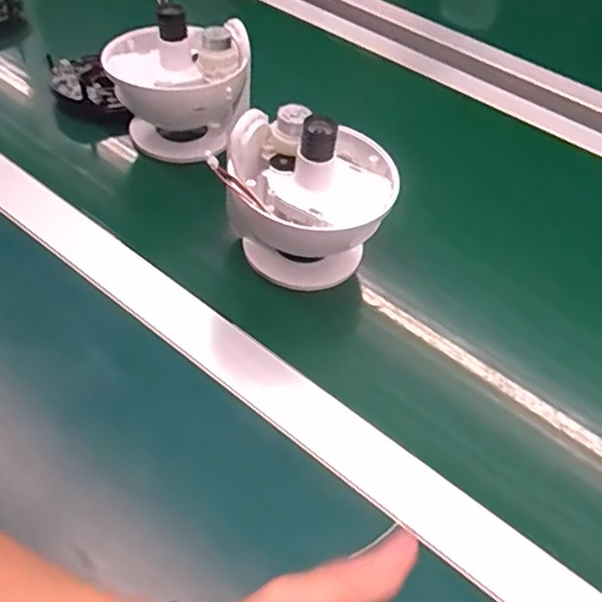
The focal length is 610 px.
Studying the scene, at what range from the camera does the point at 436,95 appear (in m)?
0.883

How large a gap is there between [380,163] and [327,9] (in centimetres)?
48.8

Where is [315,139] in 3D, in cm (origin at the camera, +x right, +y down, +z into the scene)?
(1.0, -10.6, 40.2)

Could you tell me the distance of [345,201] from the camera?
418mm

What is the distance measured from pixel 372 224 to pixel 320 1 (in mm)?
553

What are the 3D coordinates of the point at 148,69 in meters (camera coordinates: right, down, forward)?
(-0.127, -0.193, 0.508)

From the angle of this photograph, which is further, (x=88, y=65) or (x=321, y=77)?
(x=321, y=77)

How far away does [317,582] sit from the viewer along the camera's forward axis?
20.2 centimetres

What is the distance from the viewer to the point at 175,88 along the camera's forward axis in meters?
0.492

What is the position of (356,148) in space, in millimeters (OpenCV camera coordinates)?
(44, -121, 482)

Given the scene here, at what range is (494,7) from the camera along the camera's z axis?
1283mm

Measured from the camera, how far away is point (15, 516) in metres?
0.336

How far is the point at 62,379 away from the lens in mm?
383

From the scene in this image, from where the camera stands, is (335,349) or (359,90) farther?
(359,90)

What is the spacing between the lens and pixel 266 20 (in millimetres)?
803

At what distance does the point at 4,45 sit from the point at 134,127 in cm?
22.0

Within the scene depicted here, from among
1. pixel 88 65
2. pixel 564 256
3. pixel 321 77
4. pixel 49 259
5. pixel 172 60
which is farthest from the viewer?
pixel 564 256

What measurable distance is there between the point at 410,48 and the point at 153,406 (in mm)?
696

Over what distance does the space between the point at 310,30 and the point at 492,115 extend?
0.291 metres

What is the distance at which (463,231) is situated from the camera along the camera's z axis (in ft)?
3.166

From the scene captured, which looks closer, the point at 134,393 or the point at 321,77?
the point at 134,393

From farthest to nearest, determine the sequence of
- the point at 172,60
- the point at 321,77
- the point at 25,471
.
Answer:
1. the point at 321,77
2. the point at 172,60
3. the point at 25,471

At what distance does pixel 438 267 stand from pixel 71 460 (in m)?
0.743
